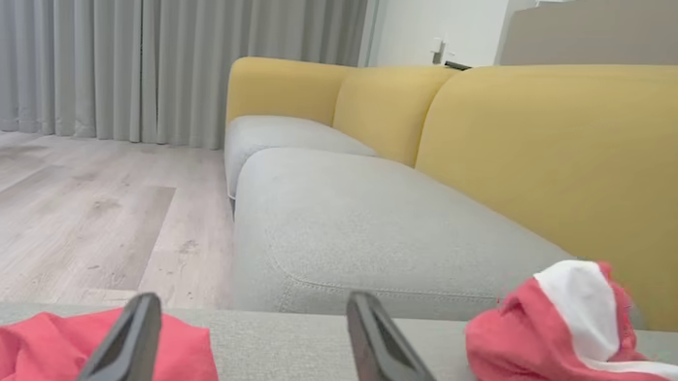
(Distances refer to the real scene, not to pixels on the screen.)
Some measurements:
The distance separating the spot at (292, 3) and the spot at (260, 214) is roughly 294.3 cm.
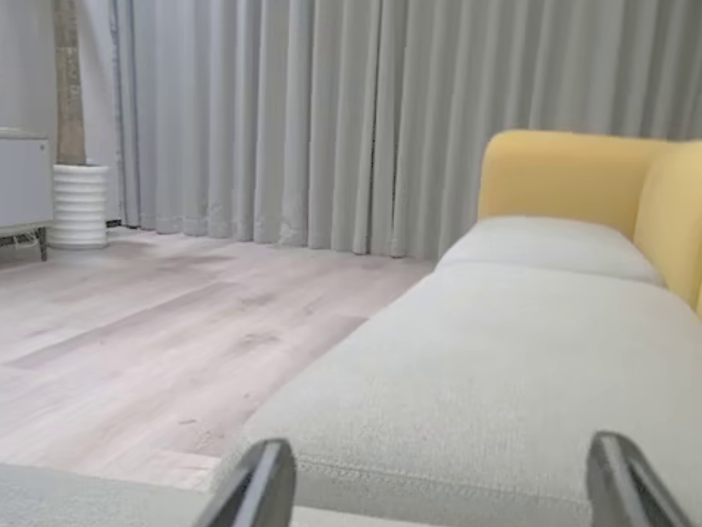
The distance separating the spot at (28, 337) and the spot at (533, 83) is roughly 247.5 cm.
